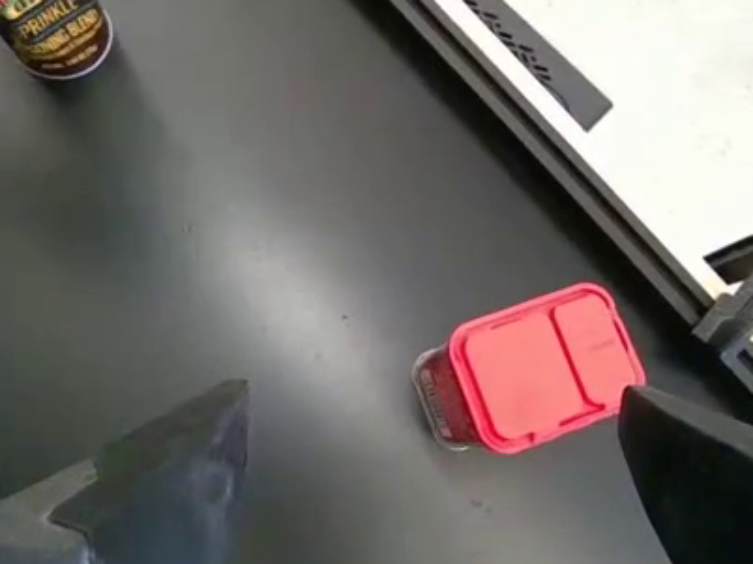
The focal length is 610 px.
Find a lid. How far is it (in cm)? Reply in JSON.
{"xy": [547, 366], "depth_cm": 21.2}
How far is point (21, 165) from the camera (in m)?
0.291
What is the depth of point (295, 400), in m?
0.281
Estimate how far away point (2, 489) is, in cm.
25.8
